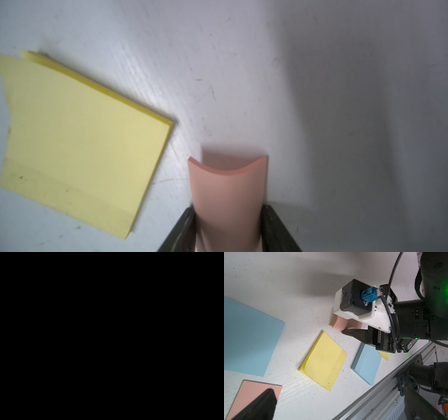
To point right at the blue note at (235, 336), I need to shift 13.6 centimetres left and 0.0 centimetres up.
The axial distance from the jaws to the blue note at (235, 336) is 7.4 centimetres.
